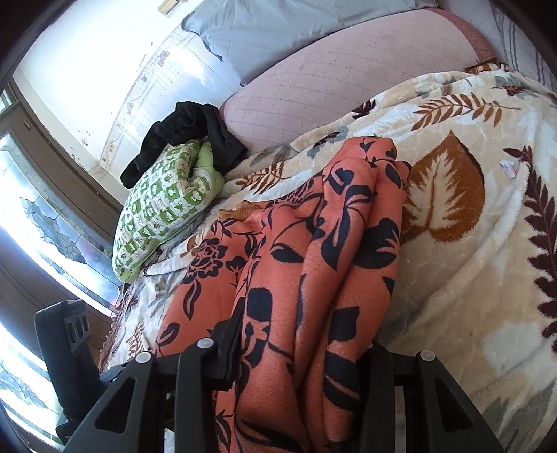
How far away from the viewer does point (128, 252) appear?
0.51m

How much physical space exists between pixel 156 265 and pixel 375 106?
61.3cm

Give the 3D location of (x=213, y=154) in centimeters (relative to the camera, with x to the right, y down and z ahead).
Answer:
(-17.4, -23.0, 48.8)

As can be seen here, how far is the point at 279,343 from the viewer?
0.07 meters

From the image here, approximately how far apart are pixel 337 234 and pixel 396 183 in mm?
51

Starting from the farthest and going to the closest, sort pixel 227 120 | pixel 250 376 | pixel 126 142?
pixel 126 142 → pixel 227 120 → pixel 250 376

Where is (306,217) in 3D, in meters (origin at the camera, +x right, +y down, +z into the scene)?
(0.012, -0.014, 0.104)

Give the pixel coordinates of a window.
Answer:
[52,227]

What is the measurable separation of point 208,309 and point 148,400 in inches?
5.03

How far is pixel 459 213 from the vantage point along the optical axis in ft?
0.46

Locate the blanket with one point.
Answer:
(469,244)

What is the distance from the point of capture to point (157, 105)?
62.8 cm

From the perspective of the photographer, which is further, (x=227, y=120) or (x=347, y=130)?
(x=227, y=120)

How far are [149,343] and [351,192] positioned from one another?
425 millimetres

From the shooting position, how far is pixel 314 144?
381 millimetres

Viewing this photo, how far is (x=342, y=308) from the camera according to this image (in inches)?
2.90

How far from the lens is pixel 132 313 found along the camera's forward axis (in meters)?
0.50

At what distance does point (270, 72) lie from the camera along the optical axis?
15.20 inches

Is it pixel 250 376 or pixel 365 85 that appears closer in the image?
pixel 250 376
